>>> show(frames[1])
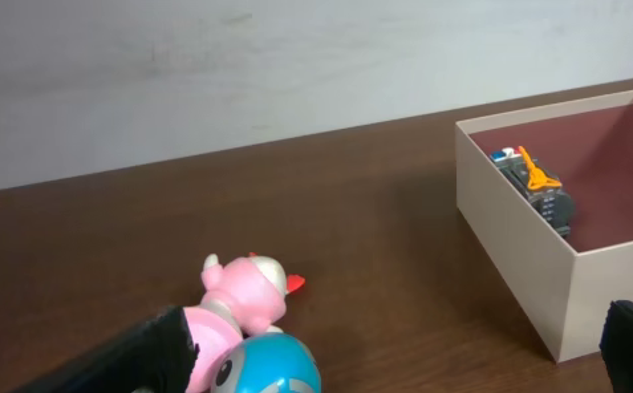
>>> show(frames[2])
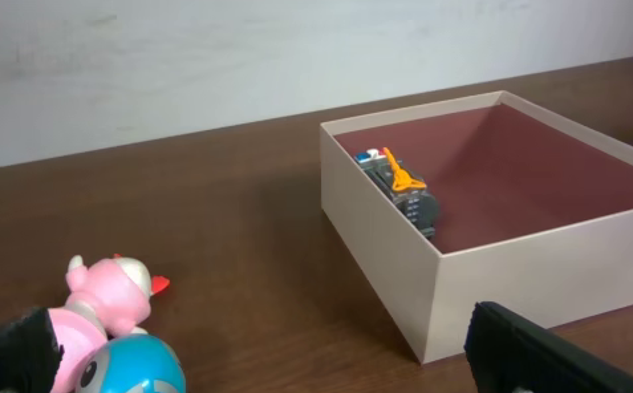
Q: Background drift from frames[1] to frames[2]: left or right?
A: left
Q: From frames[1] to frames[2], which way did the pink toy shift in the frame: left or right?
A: left
